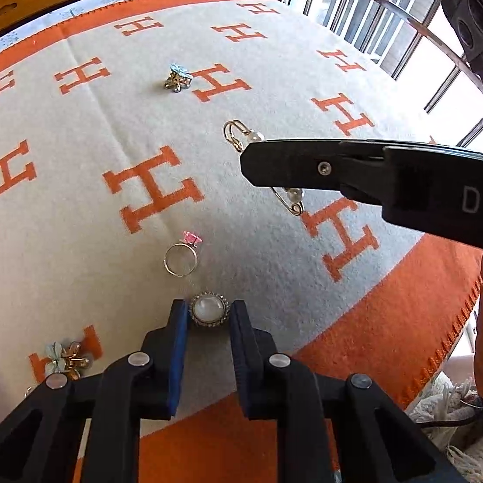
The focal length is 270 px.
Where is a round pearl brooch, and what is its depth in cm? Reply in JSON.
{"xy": [209, 309], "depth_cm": 12.5}
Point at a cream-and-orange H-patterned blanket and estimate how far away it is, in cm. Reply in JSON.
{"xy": [65, 217], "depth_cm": 14.3}
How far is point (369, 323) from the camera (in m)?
0.130
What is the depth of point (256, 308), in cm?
13.1
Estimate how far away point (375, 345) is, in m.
0.125
